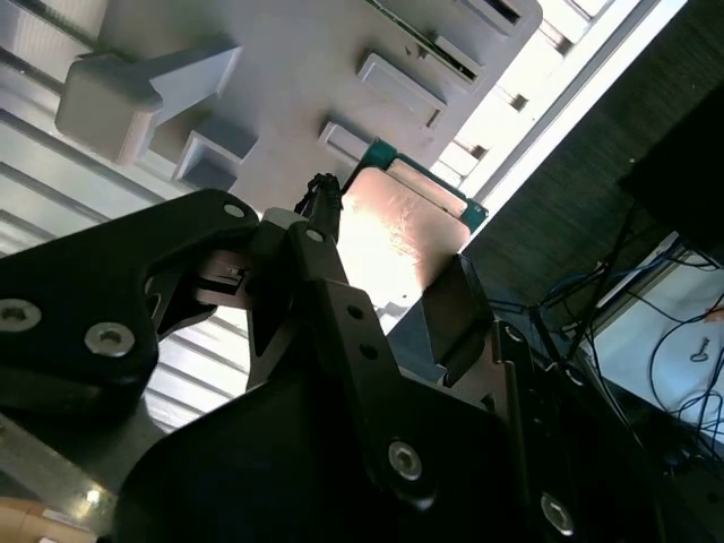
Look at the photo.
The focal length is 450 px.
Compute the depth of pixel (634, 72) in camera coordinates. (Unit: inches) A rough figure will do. 41 in
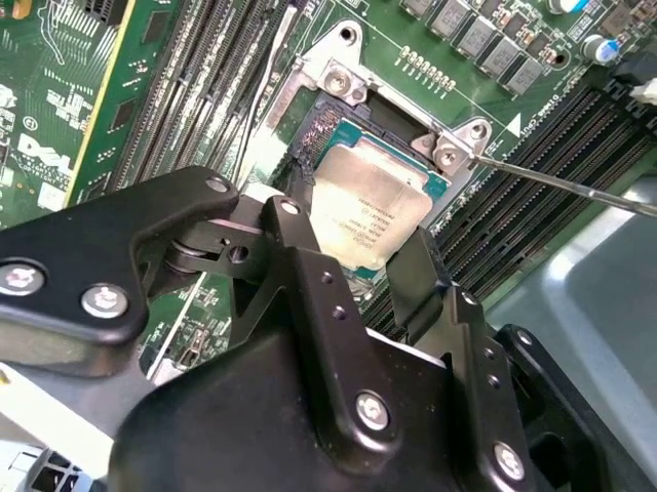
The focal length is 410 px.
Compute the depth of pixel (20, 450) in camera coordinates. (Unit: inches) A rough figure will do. 8 in
